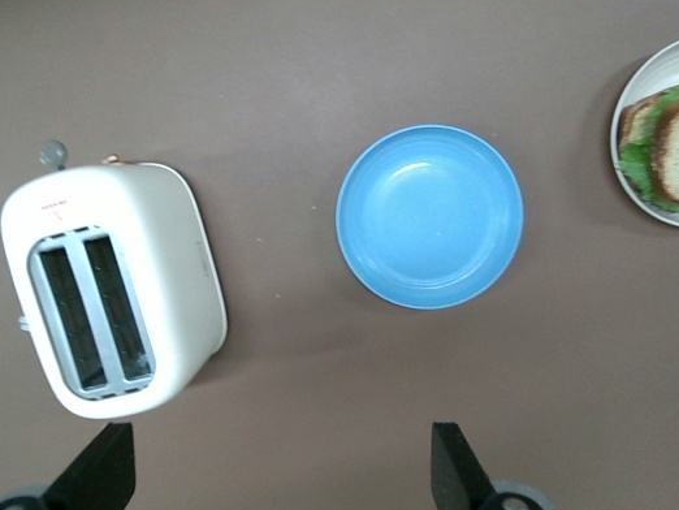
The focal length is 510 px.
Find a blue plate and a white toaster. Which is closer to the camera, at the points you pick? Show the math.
Blue plate: pixel (429, 214), depth ≈ 55.7 cm
White toaster: pixel (106, 242), depth ≈ 44.7 cm
Comparison: 44.7 < 55.7
Closer to the camera: white toaster
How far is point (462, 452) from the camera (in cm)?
12.8
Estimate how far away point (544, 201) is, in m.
0.554
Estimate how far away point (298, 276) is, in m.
0.583
